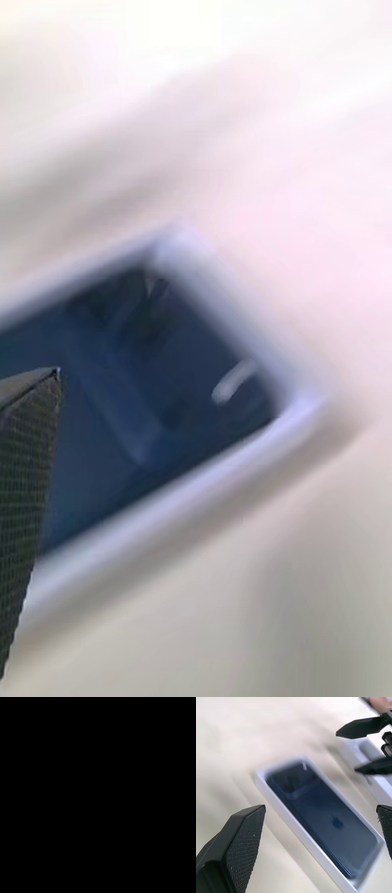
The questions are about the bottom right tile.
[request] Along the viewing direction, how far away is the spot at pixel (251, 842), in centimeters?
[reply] 8.0 centimeters.
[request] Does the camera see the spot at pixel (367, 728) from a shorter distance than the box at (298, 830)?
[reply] Nope.
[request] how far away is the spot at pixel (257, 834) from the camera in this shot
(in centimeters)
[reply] 9.0 centimeters.
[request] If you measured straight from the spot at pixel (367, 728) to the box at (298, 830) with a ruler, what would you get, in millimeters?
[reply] 185 millimeters.
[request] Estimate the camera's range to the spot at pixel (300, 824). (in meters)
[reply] 0.184 meters.
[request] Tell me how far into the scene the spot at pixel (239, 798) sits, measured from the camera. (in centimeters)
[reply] 19.2 centimeters.
